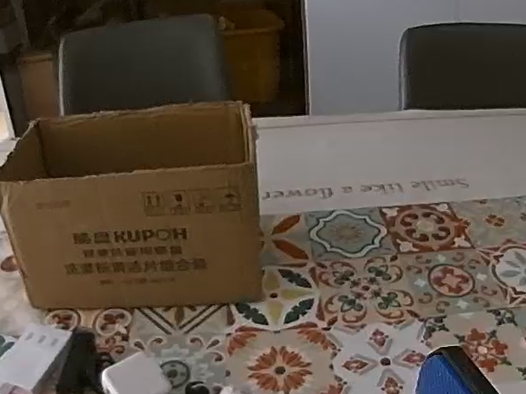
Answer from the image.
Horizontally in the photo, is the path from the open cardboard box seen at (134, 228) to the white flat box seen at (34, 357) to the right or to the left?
Left
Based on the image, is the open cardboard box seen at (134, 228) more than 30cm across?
No
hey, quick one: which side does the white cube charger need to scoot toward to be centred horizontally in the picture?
Right
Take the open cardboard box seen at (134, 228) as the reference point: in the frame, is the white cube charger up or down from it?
Down
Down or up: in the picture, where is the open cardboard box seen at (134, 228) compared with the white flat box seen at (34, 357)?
Up
